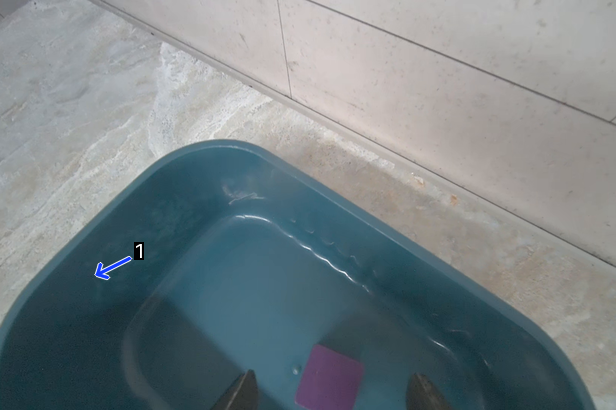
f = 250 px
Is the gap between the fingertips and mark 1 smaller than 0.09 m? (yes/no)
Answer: No
